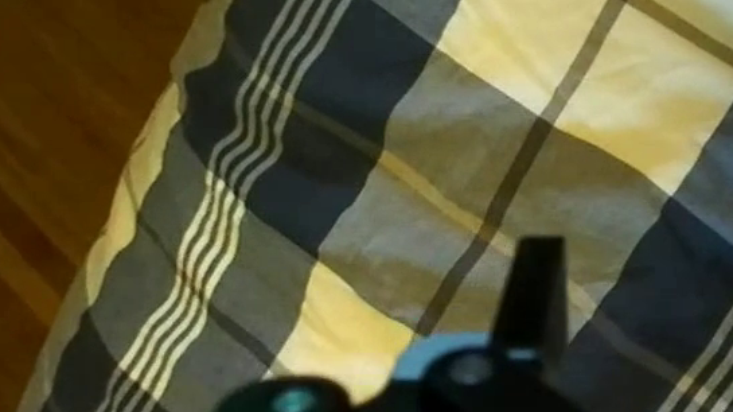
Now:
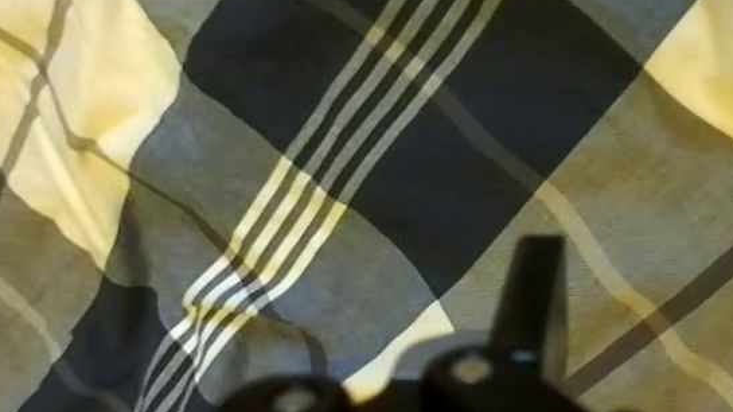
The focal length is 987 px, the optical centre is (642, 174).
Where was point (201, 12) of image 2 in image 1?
hidden
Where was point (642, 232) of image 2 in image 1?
out of view
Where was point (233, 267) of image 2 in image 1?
out of view
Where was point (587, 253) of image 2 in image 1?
out of view
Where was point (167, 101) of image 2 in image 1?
out of view
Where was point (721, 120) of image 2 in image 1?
out of view
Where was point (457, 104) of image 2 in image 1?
out of view
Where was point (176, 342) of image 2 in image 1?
out of view
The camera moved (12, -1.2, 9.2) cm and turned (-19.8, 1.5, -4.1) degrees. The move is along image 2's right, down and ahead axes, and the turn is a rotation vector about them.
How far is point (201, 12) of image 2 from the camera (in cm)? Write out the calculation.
In image 1: hidden, so can't triangulate
Estimated depth ~ 44.3 cm
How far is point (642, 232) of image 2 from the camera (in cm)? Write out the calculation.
In image 1: out of view, so can't triangulate
Estimated depth ~ 40.5 cm
